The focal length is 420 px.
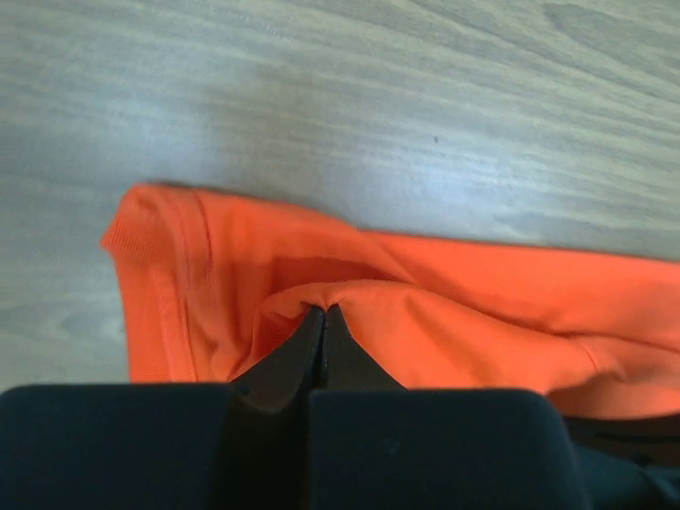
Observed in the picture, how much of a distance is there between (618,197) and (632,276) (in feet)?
0.151

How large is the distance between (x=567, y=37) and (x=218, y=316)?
19.9 cm

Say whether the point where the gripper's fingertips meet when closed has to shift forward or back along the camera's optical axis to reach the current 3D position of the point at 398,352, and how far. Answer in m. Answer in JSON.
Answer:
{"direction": "forward", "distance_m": 0.035}

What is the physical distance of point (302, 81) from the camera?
0.169 meters

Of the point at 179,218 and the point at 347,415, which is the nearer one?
the point at 347,415

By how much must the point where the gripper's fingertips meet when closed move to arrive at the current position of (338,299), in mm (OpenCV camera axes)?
(5, -3, 15)

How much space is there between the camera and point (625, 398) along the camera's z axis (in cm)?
23.1

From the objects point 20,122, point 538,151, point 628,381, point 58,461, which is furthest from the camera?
point 628,381

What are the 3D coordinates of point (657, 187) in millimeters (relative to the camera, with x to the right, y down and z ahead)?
(169, -39, 221)

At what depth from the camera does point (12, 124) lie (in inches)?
5.99

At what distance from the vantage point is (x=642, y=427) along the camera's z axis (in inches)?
8.08

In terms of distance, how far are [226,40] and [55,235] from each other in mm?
103

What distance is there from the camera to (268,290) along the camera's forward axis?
180 mm

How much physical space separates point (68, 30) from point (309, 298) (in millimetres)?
131

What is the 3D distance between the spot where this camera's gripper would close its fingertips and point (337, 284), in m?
0.022

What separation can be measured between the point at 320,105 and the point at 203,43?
50mm

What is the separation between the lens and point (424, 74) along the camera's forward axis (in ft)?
0.586

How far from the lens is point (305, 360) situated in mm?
92

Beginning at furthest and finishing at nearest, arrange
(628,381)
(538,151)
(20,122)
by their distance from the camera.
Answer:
(628,381), (538,151), (20,122)

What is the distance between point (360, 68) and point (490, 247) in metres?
0.103

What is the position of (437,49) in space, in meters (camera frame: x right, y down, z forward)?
(0.040, -0.090, 0.177)

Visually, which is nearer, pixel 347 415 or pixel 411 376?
pixel 347 415

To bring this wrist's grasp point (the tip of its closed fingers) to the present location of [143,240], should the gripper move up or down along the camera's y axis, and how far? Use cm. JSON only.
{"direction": "up", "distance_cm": 2.7}

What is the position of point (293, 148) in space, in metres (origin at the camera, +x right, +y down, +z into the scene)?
(-0.021, -0.047, 0.176)

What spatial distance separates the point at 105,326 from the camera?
7.07 inches

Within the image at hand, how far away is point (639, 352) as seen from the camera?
234 millimetres

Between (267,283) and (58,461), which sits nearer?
(58,461)
